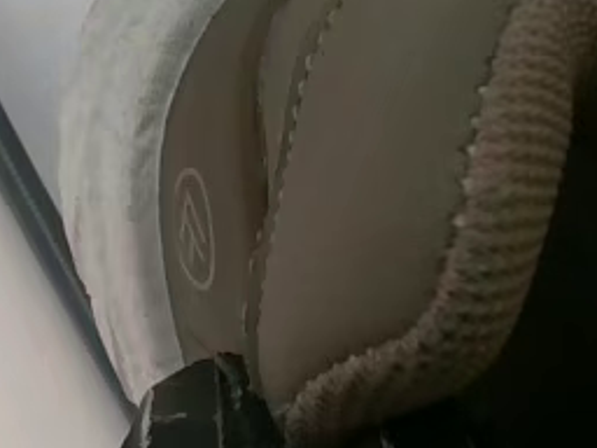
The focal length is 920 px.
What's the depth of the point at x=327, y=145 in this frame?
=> ~7.4 centimetres.
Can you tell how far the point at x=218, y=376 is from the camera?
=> ~7.5 centimetres.
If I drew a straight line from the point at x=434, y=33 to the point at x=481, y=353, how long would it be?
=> ~2.3 centimetres.
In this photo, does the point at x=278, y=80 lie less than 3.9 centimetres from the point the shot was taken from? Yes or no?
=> No.
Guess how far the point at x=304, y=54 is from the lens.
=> ~8.2 centimetres.
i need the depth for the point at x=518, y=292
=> ~6.5 centimetres.
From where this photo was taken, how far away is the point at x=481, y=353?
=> ~6.6 centimetres.
